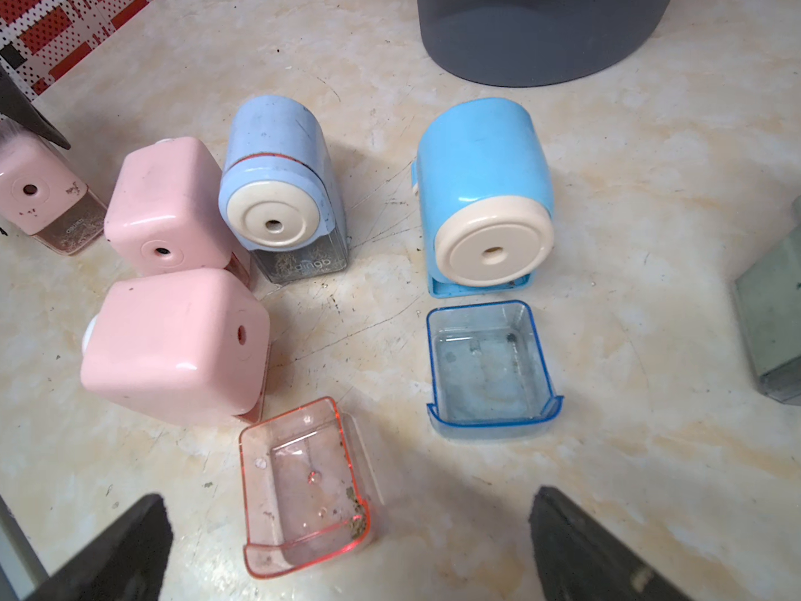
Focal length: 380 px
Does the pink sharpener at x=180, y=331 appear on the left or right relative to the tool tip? Left
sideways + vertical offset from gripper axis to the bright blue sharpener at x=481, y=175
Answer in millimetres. 56 mm to the right, 64 mm up
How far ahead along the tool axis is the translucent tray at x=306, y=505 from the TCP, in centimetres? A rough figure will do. 7 cm
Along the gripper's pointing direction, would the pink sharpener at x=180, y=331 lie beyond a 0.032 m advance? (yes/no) Yes
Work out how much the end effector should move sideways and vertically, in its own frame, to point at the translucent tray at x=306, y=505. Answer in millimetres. 21 mm to the left, 82 mm down
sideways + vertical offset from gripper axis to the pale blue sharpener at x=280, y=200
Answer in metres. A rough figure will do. 0.03 m to the left, 0.05 m up
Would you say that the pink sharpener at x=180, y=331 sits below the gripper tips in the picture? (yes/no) No
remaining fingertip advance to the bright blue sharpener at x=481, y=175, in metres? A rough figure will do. 0.10 m
